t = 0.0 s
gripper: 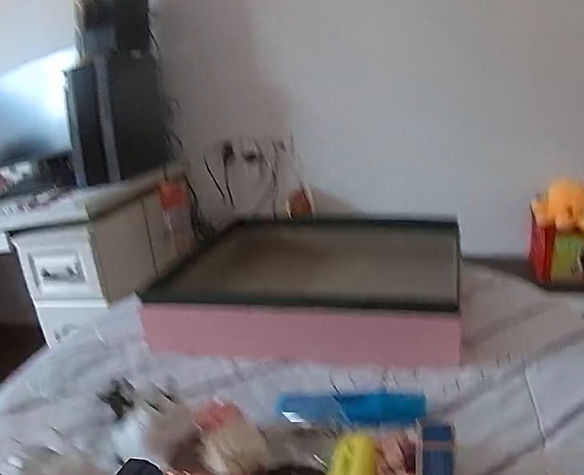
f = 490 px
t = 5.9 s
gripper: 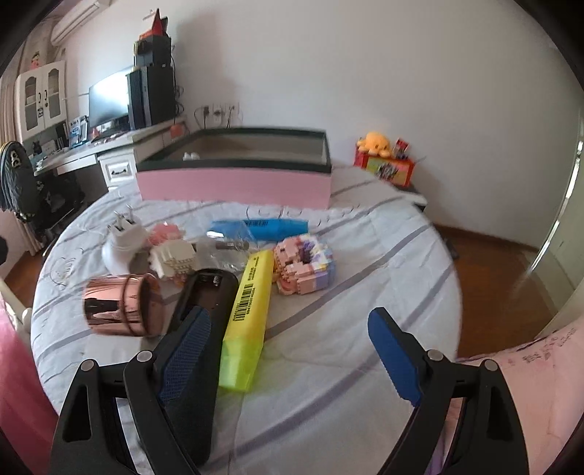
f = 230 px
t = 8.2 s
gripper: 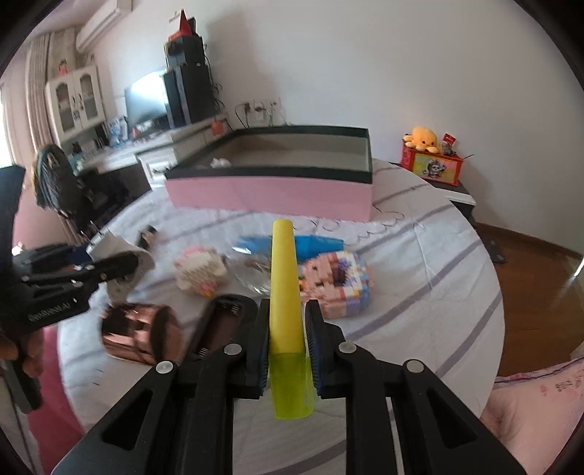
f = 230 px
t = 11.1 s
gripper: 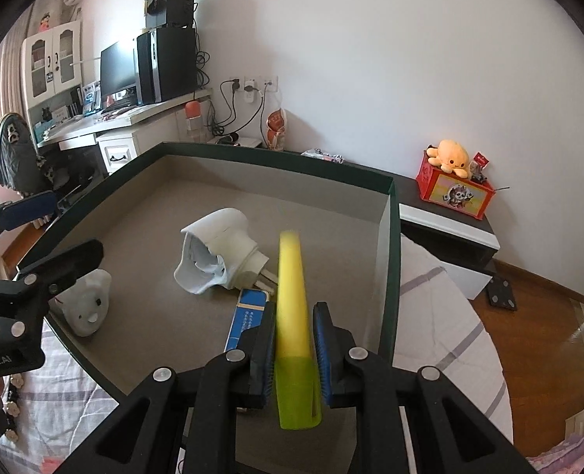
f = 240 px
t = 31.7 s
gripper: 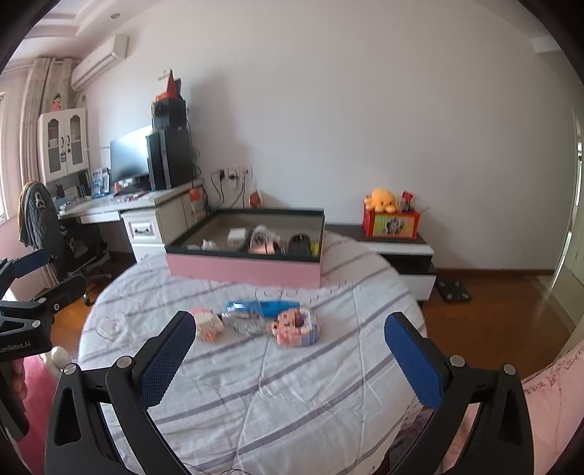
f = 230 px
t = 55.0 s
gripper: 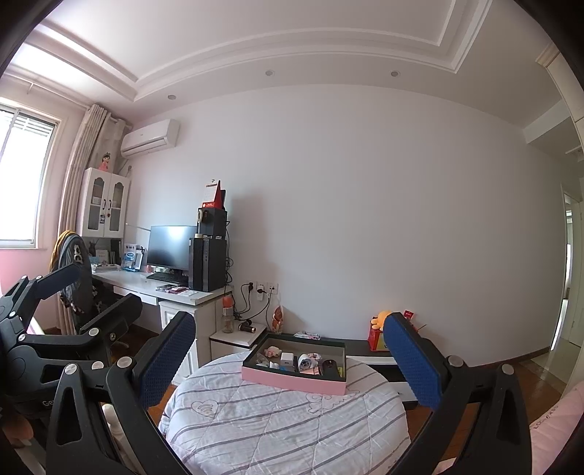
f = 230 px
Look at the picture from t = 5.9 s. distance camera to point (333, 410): 102 millimetres.
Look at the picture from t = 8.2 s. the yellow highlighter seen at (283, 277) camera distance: 107 millimetres.
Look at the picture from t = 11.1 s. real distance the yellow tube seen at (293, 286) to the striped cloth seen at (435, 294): 135 millimetres.
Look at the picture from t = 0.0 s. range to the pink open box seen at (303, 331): 387 millimetres.
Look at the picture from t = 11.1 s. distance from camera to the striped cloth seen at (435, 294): 172 millimetres.
